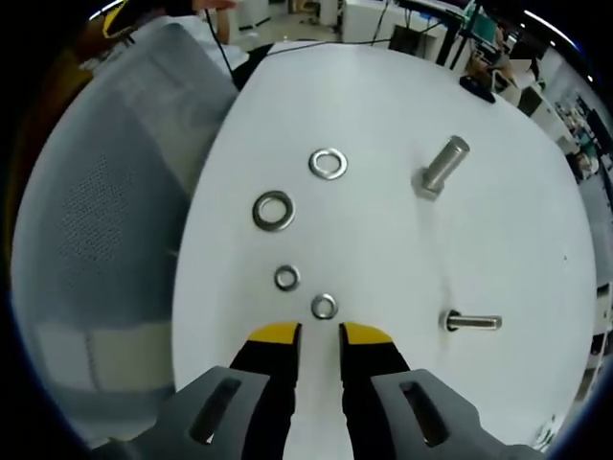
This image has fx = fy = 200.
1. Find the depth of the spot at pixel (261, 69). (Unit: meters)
Somewhere near 0.247 m.
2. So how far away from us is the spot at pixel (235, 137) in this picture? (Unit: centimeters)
Looks like 19.0 cm.
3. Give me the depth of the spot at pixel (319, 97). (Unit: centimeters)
It's about 21.1 cm away.
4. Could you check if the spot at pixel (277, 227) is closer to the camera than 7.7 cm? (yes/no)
No
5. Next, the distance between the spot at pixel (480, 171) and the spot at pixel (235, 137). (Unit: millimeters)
Approximately 291 mm.
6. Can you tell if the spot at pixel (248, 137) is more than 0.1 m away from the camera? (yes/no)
Yes
